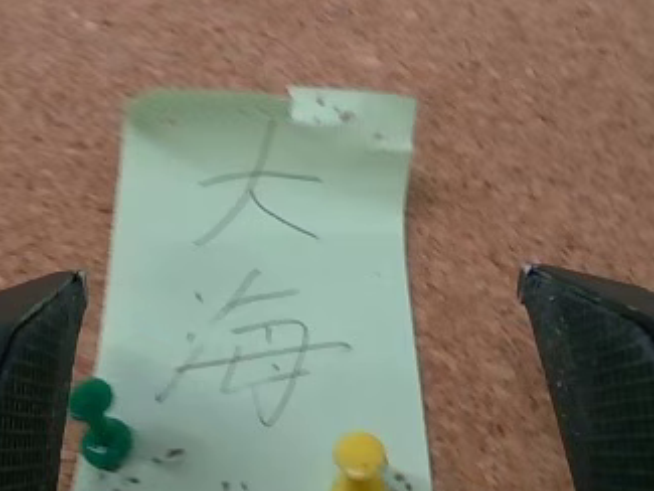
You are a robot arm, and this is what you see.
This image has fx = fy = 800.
Depth check: which is nearer the camera, the yellow pushpin at column 359, row 473 or the spot at pixel column 397, row 329? The yellow pushpin at column 359, row 473.
Do you think the spot at pixel column 276, row 467 or the spot at pixel column 453, row 312 is closer to the camera? The spot at pixel column 276, row 467.
Report the depth value at the spot at pixel column 367, row 407. 120 millimeters.
Is the spot at pixel column 335, row 109 less than 100 millimeters from the camera? True or false? False.
Depth estimate for the spot at pixel column 274, row 345, please. 127 millimeters.
Is the spot at pixel column 322, row 224 less than 300 millimeters out from the lens? True or false? True.
Next, the distance between the spot at pixel column 397, row 329 and the yellow pushpin at column 359, row 473. 33 millimeters.
